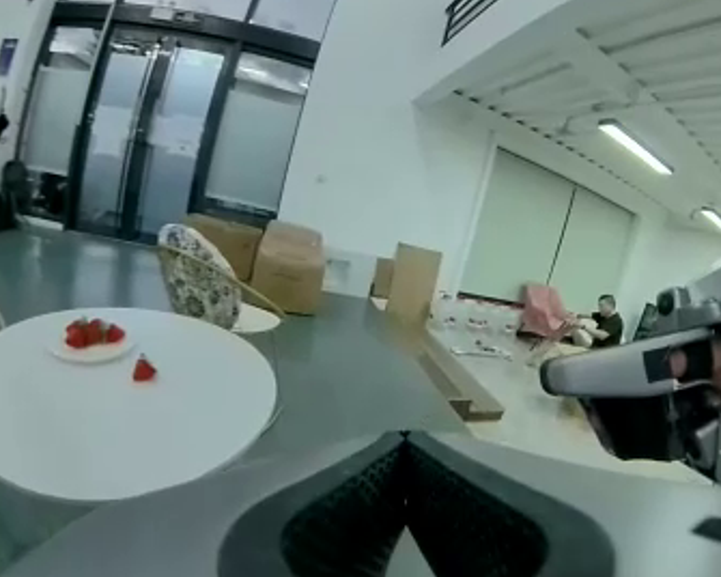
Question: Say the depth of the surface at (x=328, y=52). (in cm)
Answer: 312.2cm

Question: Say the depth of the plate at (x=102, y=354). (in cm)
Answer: 45.3cm

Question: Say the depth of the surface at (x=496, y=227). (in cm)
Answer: 414.7cm

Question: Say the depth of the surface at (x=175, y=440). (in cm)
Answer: 35.4cm

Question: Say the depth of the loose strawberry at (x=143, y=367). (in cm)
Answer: 44.1cm

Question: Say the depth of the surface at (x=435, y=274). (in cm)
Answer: 398.9cm

